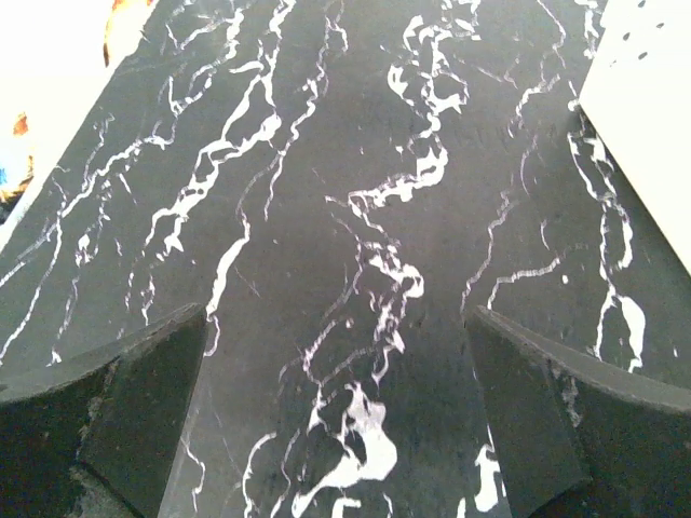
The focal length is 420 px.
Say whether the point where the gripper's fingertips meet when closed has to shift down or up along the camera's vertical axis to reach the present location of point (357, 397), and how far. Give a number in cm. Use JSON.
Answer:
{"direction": "down", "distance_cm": 4.2}

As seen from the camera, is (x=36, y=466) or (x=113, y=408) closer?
(x=36, y=466)

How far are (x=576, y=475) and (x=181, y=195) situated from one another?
23.7 cm

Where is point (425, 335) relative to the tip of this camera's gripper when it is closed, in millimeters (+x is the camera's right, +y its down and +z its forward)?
(42, 15, 48)

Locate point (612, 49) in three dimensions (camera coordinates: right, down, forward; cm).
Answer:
(12.9, -10.0, 19.6)

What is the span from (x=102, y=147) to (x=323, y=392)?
225mm

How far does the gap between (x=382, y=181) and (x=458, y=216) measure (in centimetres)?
4.7

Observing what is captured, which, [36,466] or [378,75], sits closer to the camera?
[36,466]

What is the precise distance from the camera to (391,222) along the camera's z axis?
0.23 m

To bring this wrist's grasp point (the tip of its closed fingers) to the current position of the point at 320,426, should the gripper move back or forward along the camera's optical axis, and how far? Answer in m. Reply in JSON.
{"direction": "forward", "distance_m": 0.036}

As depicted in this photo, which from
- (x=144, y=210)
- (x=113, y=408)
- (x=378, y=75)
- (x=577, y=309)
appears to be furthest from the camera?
(x=378, y=75)

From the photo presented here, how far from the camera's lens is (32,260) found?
24.7 cm

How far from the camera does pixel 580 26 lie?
0.28 m

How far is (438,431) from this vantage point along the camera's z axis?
178mm

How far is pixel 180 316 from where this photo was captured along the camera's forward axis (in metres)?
0.13

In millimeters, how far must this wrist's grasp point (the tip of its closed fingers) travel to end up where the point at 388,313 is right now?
61

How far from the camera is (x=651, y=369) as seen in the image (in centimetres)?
17.8

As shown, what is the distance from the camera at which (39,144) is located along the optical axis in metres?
0.34

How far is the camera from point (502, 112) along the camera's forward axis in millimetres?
252

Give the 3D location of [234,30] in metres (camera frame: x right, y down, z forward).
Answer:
(-0.079, -0.179, 0.323)

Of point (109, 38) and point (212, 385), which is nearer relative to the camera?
point (212, 385)

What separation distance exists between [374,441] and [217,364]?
0.08 meters

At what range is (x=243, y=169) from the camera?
0.26 metres

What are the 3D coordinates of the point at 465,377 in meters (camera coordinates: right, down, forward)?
(0.057, 0.051, 0.187)

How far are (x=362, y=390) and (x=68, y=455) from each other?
131 mm

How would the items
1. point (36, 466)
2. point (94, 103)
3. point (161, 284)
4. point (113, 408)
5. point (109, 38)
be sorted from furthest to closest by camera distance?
point (109, 38) → point (94, 103) → point (161, 284) → point (113, 408) → point (36, 466)

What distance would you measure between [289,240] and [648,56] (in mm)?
181
